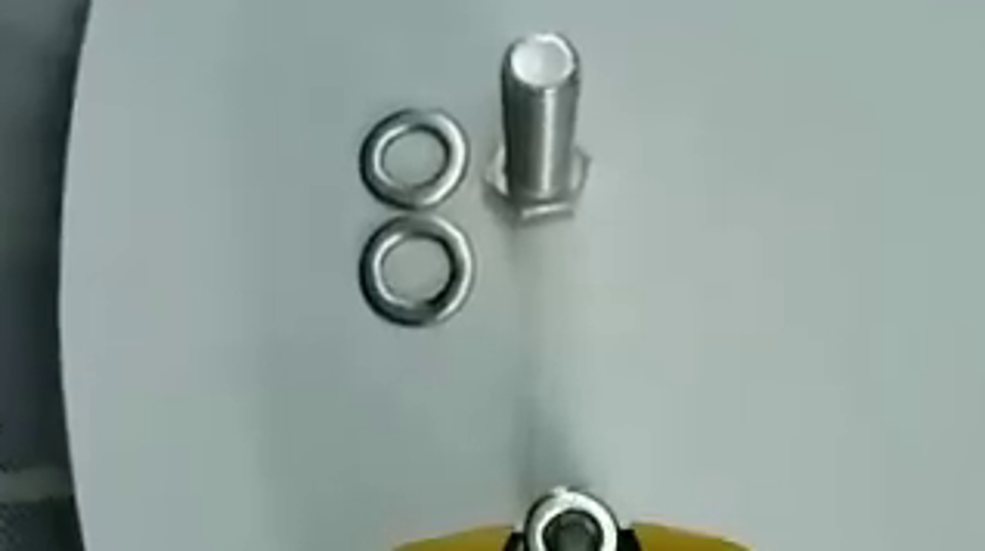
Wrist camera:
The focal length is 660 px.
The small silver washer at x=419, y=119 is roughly 1.4 in across.
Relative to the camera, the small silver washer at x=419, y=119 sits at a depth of 8.5 in.
